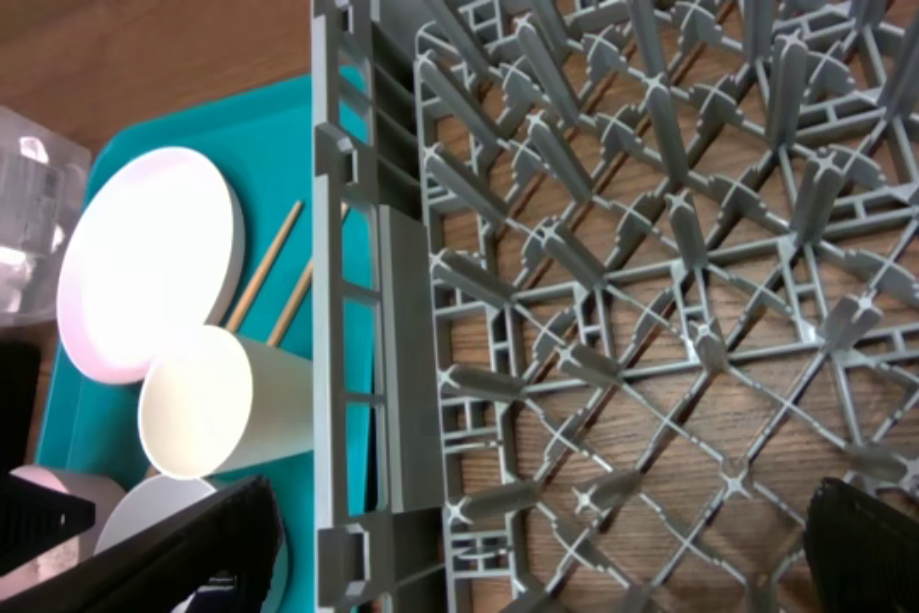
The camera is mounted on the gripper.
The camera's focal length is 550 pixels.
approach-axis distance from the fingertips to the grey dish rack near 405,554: 12 cm
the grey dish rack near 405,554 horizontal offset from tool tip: 6 cm to the left
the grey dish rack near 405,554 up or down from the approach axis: down
